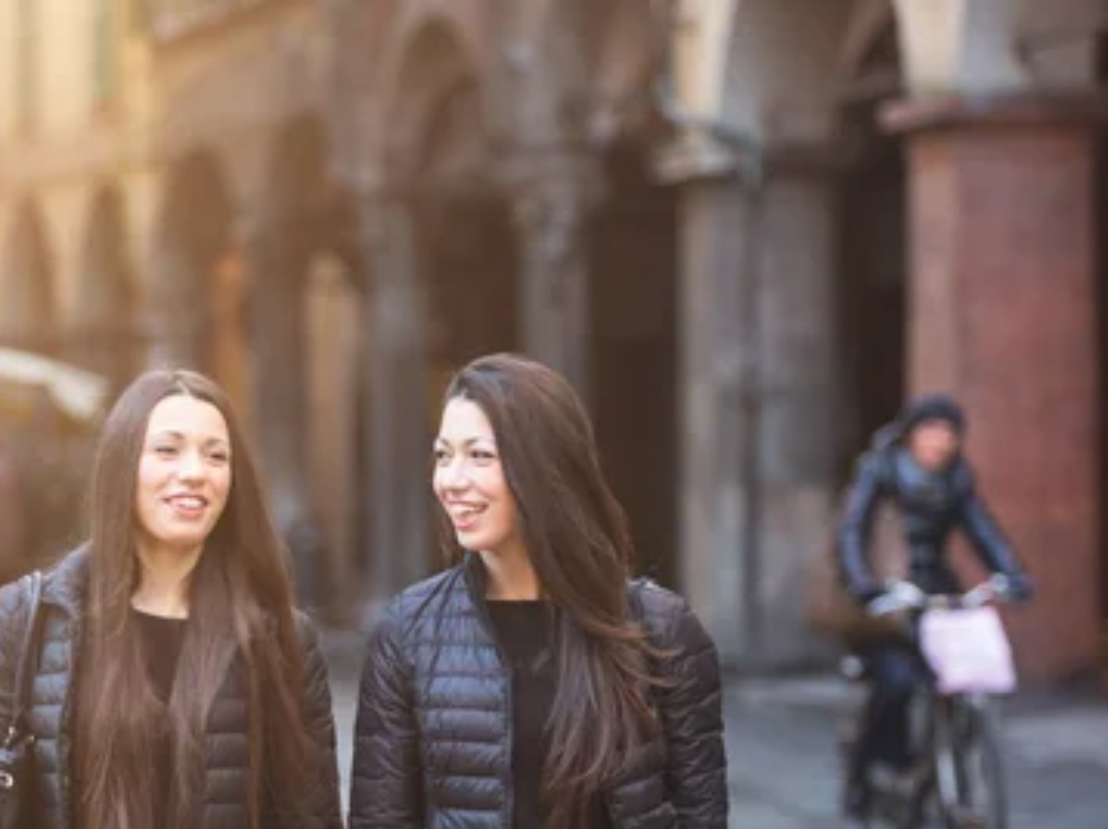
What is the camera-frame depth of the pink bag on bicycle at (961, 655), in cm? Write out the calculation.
Edge pixels: (920, 648), (1011, 648)
Physical span across the line of sight ~ 25.9 cm
Span in the image = 1011 - 920 = 91 px
Focal length ~ 3980 px
Distance from the camera = focal length * physical span / span in the image = 3980 * 25.9 / 91 = 1132.8 cm
